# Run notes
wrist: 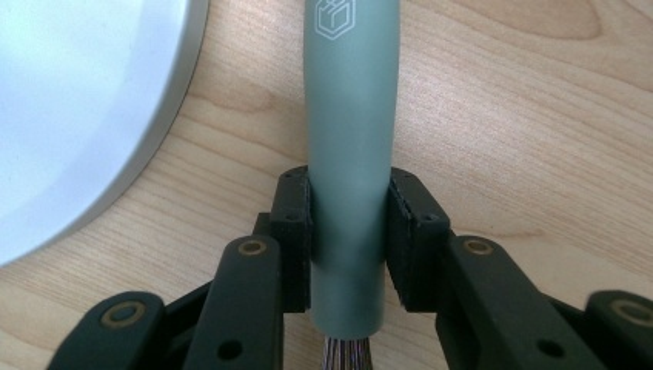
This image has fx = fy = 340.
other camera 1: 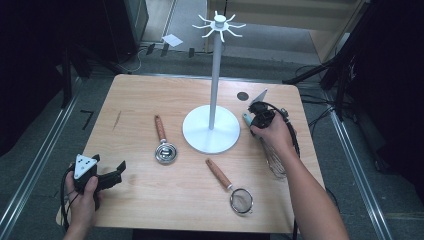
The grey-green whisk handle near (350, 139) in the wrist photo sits 0.07 m from the camera.
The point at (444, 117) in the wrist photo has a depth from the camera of 0.11 m.
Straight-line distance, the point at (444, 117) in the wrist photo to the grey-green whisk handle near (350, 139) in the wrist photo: 0.05 m.
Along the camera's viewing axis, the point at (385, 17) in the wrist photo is 0.07 m out.
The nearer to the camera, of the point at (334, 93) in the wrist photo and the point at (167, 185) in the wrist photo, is the point at (334, 93) in the wrist photo.
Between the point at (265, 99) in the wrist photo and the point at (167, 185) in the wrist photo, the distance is 0.04 m.
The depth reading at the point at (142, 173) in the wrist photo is 0.11 m.
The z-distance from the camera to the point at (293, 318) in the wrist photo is 0.12 m.
